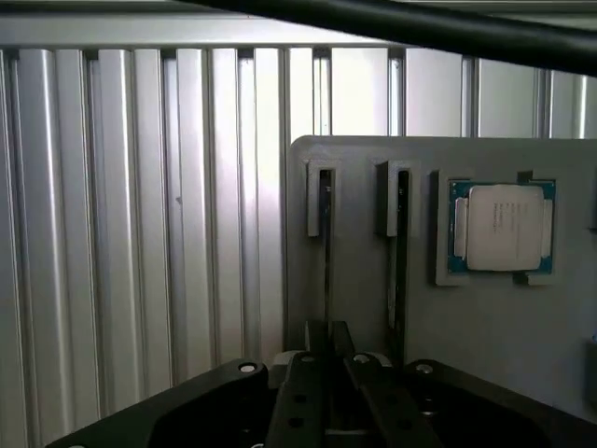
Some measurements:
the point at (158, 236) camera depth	19.7 centimeters.
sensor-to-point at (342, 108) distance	19.4 centimeters.
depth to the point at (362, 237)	18.9 centimeters.
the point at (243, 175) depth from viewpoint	19.6 centimeters.
